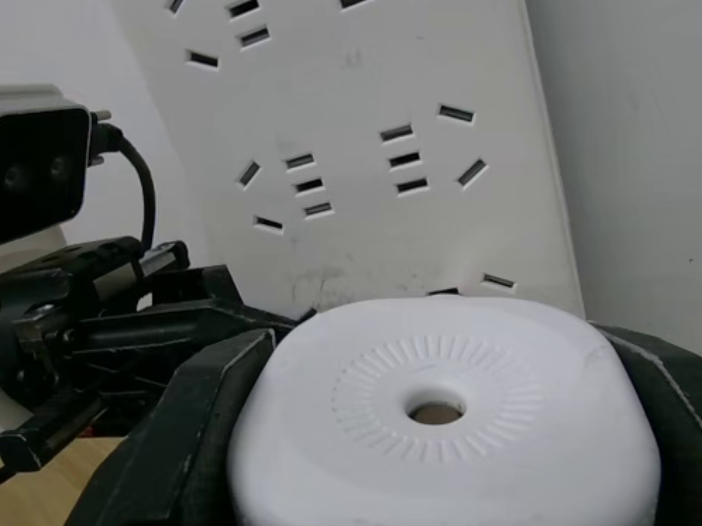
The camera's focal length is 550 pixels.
The mosquito repellent heater seen at x=443, y=437 and the point at x=434, y=277: which of them is farther from the lens? Reply in plain English.
In terms of distance to the camera, between the mosquito repellent heater seen at x=443, y=437 and the point at x=434, y=277 the larger belongs to the point at x=434, y=277.

The point at x=684, y=241 and the point at x=195, y=508: which of them is farther from the lens? Reply in plain English.
In terms of distance to the camera, between the point at x=684, y=241 and the point at x=195, y=508 the larger belongs to the point at x=684, y=241.

The point at x=502, y=456 and the point at x=370, y=38: which of them is farther from the lens? Reply in plain English.
In terms of distance to the camera, between the point at x=502, y=456 and the point at x=370, y=38 the larger belongs to the point at x=370, y=38.

